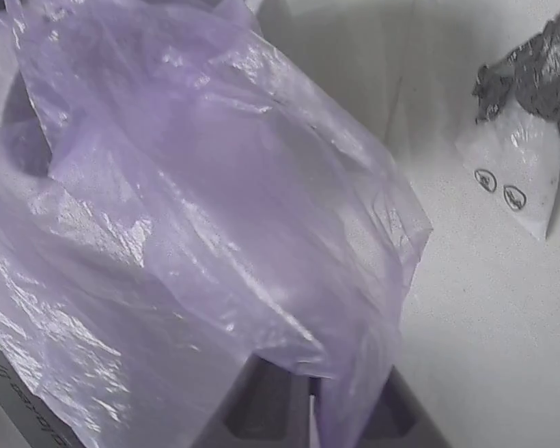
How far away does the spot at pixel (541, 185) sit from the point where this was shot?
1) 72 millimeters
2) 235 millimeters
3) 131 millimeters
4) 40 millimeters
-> 2
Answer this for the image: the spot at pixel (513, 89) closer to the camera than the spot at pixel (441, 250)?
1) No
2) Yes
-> 2
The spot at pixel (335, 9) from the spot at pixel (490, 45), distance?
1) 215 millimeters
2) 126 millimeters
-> 1
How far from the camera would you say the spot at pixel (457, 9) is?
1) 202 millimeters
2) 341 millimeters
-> 2
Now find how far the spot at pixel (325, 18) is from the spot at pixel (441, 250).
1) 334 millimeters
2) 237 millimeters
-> 1
